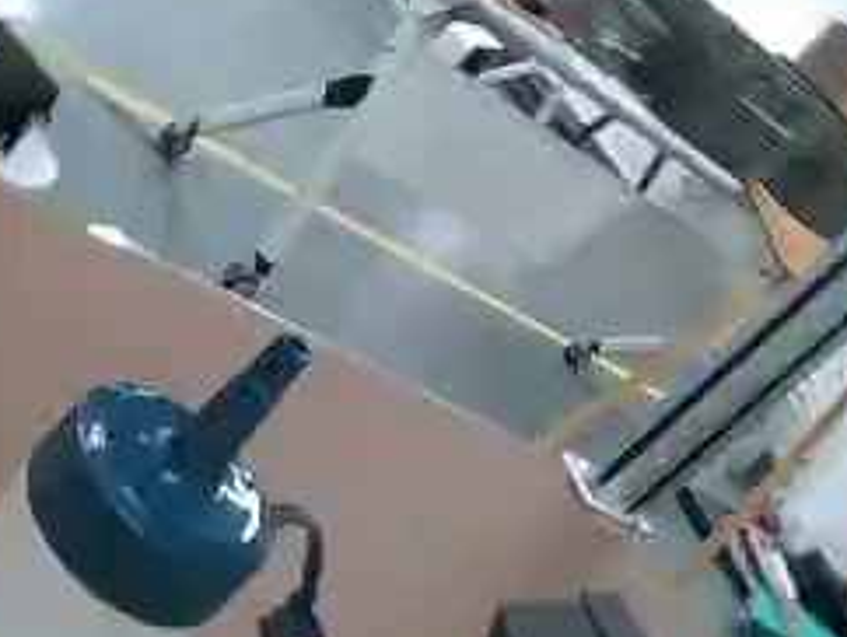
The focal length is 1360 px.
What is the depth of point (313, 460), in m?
0.686
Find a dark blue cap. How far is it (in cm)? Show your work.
Location: (148, 502)
Endpoints: (160, 397), (218, 610)
Size in the image = √((218 − 160)² + (610 − 397)²) = 221 px
Actual size ≈ 4.8 cm
Depth = focal length × actual size / size in the image = 1360 × 4.8 / 221 = 29.5 cm
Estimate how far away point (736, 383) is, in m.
0.882
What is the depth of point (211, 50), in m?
3.550
